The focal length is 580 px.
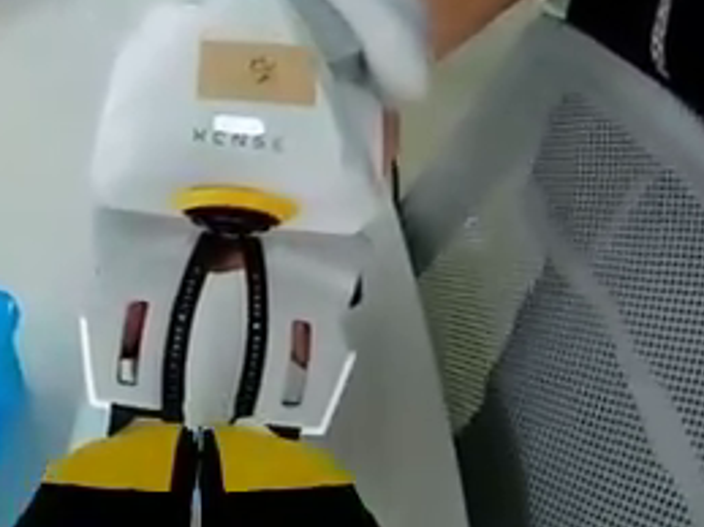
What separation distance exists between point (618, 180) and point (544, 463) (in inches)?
5.67

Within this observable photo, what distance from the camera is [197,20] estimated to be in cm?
11.6

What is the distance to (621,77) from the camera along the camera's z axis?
27.6 centimetres

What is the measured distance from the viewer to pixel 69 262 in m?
0.294

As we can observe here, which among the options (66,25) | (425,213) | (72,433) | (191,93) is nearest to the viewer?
(191,93)

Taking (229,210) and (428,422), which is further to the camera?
(428,422)

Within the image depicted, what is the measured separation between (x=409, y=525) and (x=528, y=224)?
0.184 meters

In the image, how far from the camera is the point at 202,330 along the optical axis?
0.282 meters

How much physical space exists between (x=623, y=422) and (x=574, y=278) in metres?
0.088

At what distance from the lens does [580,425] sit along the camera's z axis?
0.843ft

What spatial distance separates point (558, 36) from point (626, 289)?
5.84 inches

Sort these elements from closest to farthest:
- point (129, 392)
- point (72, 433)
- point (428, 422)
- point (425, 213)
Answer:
point (129, 392), point (72, 433), point (428, 422), point (425, 213)

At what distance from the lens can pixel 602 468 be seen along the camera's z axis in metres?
0.234

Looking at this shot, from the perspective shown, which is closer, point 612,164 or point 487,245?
point 612,164

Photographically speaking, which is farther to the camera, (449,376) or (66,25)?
(66,25)

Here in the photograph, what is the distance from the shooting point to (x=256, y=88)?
113mm

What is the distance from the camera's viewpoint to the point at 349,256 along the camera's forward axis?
17.7 cm

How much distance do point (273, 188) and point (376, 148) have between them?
0.038 m

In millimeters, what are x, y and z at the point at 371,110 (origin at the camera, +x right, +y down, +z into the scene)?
(6, -38, 140)

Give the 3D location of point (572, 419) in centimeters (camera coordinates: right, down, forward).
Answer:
(11.1, 7.8, 26.3)

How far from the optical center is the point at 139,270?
0.166 metres

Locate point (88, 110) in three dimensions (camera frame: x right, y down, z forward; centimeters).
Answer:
(-20.9, -12.2, 41.2)

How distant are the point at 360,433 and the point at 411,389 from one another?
0.125ft
